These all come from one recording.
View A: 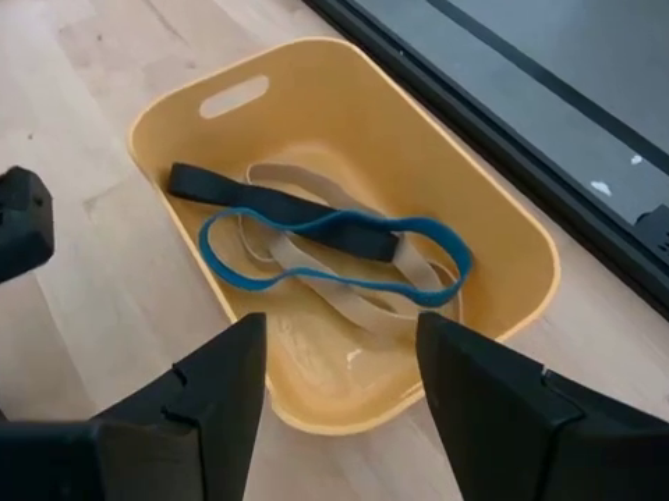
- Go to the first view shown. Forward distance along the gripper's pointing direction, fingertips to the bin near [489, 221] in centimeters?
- Approximately 12.0 cm
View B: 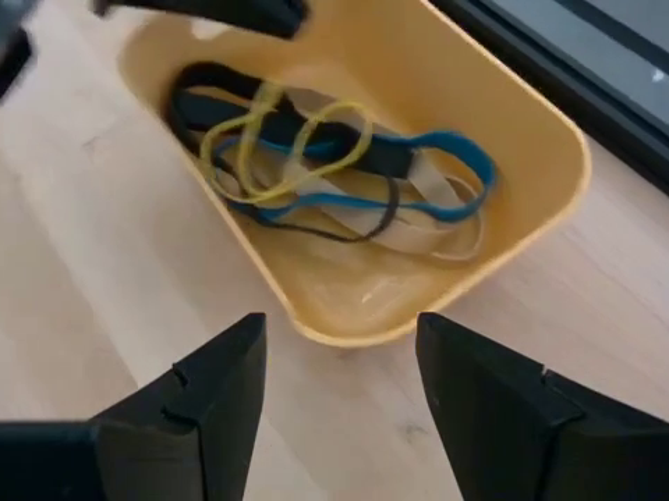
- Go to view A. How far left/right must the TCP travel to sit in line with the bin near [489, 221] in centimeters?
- Right by 8.5 cm
